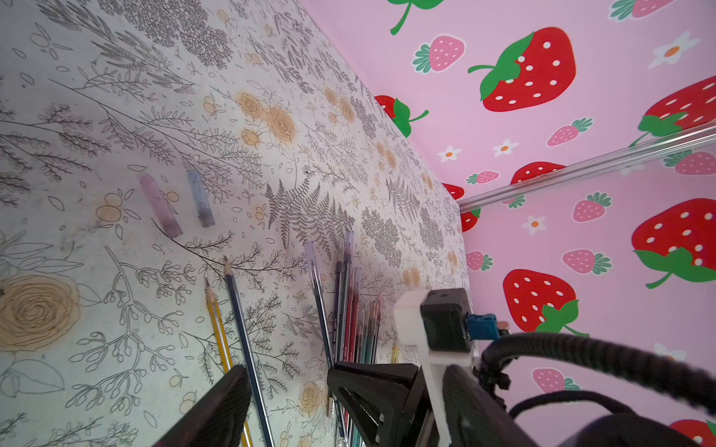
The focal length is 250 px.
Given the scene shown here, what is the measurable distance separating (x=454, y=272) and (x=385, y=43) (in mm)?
528

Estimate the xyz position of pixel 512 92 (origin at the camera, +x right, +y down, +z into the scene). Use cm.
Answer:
(35.5, -28.3, 54.1)

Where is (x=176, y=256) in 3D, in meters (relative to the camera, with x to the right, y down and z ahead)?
(-0.133, 0.018, 0.193)

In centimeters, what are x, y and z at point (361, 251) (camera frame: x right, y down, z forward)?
(1.9, 2.8, 37.5)

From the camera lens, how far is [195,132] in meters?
0.225

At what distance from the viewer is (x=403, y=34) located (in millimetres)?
455

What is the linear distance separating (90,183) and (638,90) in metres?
0.895

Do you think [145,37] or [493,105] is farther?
[493,105]

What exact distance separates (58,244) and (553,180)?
0.986m

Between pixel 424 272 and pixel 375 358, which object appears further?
pixel 424 272

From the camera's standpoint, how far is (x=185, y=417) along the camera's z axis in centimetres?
6.5

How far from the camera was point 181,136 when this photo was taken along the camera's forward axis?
0.708 feet

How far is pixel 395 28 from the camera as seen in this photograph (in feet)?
1.465

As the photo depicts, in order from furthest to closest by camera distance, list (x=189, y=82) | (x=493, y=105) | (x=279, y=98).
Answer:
(x=493, y=105)
(x=279, y=98)
(x=189, y=82)

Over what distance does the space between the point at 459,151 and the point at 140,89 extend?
27.28 inches

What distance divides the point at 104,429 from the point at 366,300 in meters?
0.272

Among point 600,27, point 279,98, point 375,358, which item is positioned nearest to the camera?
point 279,98

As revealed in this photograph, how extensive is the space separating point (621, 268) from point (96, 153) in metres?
0.946

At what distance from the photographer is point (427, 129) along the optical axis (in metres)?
0.632

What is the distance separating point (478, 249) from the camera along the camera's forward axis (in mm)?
827

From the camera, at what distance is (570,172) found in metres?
0.715

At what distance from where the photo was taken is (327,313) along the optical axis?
0.972 ft

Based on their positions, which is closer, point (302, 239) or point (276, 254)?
point (276, 254)
